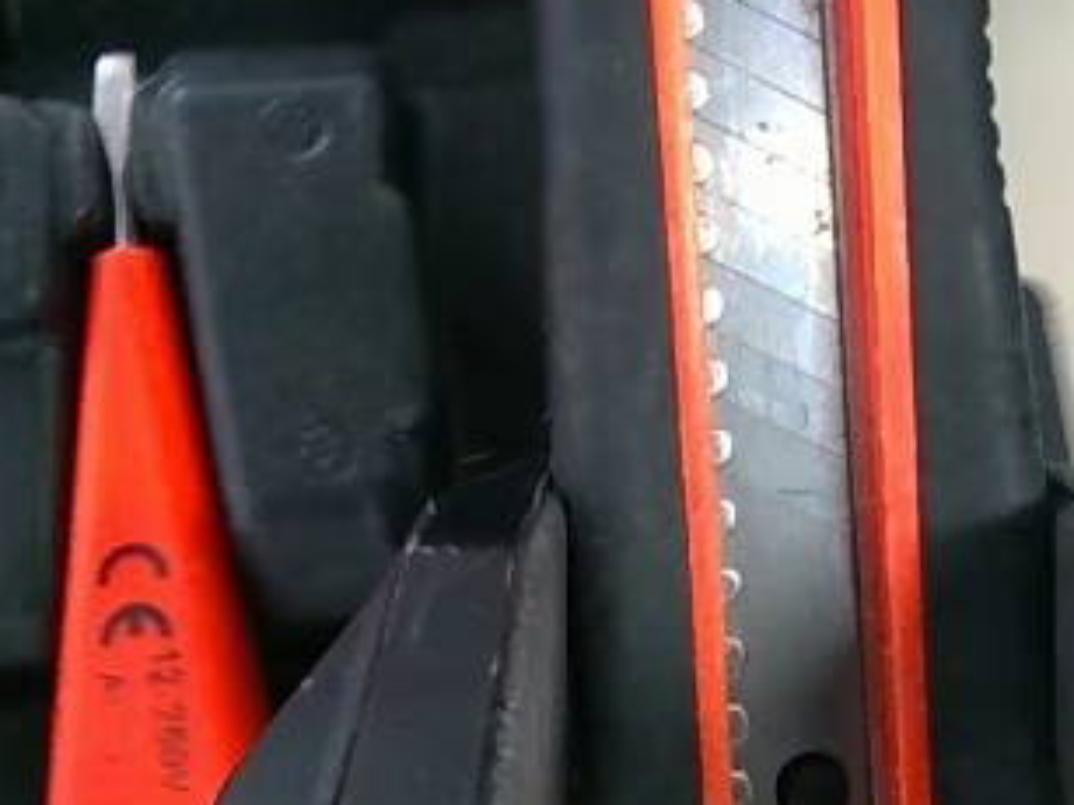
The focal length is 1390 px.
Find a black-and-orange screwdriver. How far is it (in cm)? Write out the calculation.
Location: (159, 691)
Edge pixels: (64, 610), (242, 622)
Size in the image = √((242 − 64)² + (622 − 610)²) = 178 px
True size ≈ 1.4 cm
Distance from the camera = focal length × true size / size in the image = 1390 × 1.4 / 178 = 10.9 cm
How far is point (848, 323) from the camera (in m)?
0.107
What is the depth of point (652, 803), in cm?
9.7
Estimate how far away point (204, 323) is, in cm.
11.4
